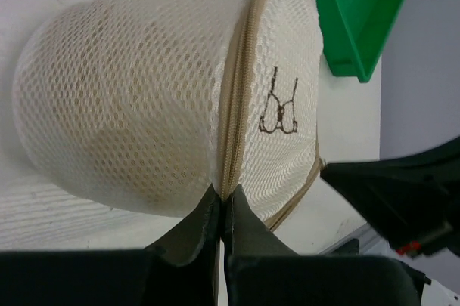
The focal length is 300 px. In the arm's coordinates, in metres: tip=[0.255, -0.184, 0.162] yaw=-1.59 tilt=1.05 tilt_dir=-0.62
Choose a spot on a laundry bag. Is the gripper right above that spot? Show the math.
Laundry bag: at (160, 91)
Spot straight below the gripper: (110, 158)
Gap right in the picture: about -0.032 m (measured parallel to the ground, though from here the point appears right of the landing spot)
Gap up in the picture: about 0.044 m
Picture right, in the arm's axes = (cos(yaw), sin(yaw)) = (cos(-1.59), sin(-1.59)) = (-0.019, -1.000)
Picture up, in the arm's axes = (-sin(yaw), cos(yaw)) = (1.000, -0.019)
Move = gap right * picture right + gap up * picture up = -0.032 * (-0.019, -1.000) + 0.044 * (1.000, -0.019) = (0.045, 0.031) m
New position = tip + move = (0.255, -0.184) + (0.045, 0.031) = (0.300, -0.153) m
Distance to move = sqrt(0.045^2 + 0.031^2) = 0.055 m
Lined up (within 0.02 m)? 0.055 >= 0.02, so no
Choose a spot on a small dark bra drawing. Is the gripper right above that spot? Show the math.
Small dark bra drawing: at (286, 122)
Spot straight below the gripper: (110, 158)
Gap right in the picture: about 0.049 m
Gap up in the picture: about 0.031 m
Picture right, in the arm's axes = (cos(yaw), sin(yaw)) = (cos(-1.59), sin(-1.59)) = (-0.019, -1.000)
Picture up, in the arm's axes = (-sin(yaw), cos(yaw)) = (1.000, -0.019)
Move = gap right * picture right + gap up * picture up = 0.049 * (-0.019, -1.000) + 0.031 * (1.000, -0.019) = (0.030, -0.050) m
New position = tip + move = (0.255, -0.184) + (0.030, -0.050) = (0.285, -0.234) m
Distance to move = sqrt(0.030^2 + (-0.050)^2) = 0.058 m
Lined up (within 0.02 m)? 0.058 >= 0.02, so no
